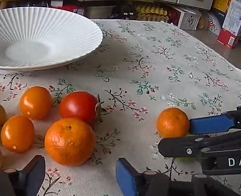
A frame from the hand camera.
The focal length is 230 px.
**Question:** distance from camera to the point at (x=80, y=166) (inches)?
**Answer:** 7.4 inches

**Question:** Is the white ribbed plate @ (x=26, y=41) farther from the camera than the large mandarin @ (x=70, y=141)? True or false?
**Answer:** true

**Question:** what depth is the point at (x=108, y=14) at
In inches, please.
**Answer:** 55.9 inches

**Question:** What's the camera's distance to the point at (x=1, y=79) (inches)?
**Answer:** 10.0 inches

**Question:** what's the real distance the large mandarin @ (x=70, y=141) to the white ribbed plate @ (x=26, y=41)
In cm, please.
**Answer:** 22.6 centimetres

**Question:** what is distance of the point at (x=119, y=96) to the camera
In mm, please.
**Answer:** 286 millimetres

